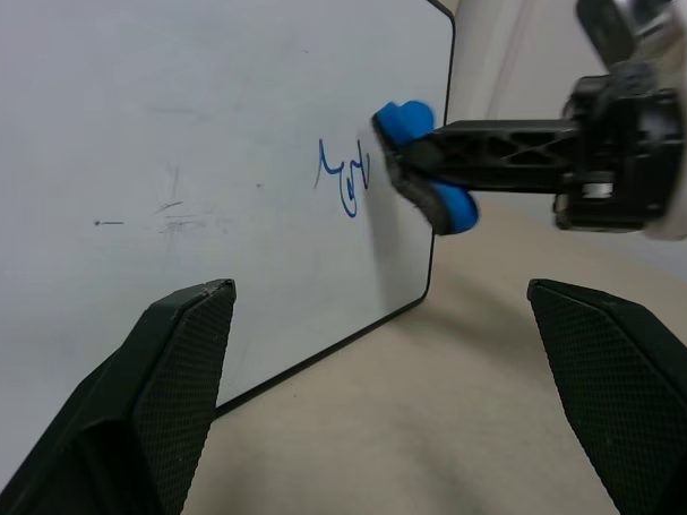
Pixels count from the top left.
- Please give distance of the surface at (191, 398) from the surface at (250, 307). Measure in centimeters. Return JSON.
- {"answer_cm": 11.2}
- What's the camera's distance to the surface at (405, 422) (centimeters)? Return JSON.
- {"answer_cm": 20.9}
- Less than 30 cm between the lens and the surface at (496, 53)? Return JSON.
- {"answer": false}
